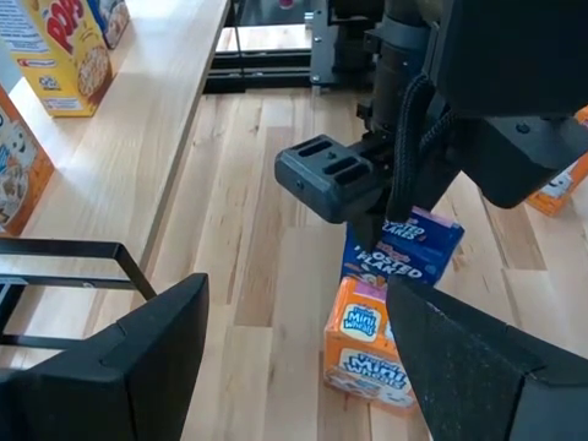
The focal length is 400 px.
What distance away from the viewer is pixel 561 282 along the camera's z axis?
1.294 feet

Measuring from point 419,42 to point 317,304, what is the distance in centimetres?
25.8

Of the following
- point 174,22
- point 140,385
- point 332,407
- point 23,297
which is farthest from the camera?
point 174,22

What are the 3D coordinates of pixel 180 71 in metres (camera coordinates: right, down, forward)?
(-0.112, -0.146, 0.384)

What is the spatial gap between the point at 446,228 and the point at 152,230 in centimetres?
20.5

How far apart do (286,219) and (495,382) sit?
1.279ft

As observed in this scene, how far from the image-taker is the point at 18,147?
0.265 m

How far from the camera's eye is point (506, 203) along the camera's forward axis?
207 mm

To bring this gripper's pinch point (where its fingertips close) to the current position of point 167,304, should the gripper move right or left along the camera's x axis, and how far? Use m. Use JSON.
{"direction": "left", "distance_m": 0.029}

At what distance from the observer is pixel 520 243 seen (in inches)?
16.65

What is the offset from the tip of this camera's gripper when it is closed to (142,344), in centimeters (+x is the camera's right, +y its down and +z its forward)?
(-2.8, 0.1, -4.6)

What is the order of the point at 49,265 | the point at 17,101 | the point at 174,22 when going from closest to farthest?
the point at 49,265, the point at 17,101, the point at 174,22

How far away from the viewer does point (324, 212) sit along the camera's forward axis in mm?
202

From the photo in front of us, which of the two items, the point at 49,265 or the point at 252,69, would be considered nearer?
the point at 49,265

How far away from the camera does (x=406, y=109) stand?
20.9 cm

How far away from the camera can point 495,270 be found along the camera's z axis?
405 millimetres

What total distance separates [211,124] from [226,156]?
0.240ft

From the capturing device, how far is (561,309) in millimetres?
378

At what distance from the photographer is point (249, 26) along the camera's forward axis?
71.8 centimetres

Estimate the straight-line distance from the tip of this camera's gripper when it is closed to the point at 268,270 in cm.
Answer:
30.7

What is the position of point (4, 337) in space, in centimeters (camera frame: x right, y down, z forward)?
(-29.1, 11.8, 37.5)

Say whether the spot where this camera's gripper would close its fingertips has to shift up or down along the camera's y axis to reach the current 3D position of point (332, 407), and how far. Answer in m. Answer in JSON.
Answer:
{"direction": "down", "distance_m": 0.136}

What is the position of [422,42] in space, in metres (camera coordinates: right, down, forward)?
(0.062, -0.087, 0.199)

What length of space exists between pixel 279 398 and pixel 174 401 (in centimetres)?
28.6

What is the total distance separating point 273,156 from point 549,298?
33.5 centimetres

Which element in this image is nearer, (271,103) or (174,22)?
(174,22)
